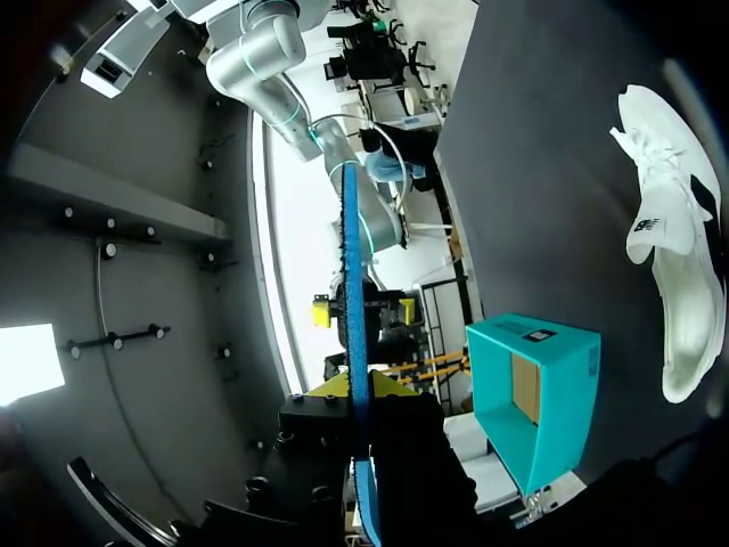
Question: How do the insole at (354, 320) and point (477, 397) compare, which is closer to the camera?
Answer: The insole at (354, 320).

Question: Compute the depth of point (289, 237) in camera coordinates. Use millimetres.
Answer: About 3247mm.

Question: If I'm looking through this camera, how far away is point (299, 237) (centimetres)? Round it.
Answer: About 323cm.

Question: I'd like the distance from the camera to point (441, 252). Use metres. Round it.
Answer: About 3.05m.

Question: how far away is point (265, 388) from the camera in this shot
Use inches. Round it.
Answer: About 115in.

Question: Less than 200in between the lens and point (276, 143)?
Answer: Yes.

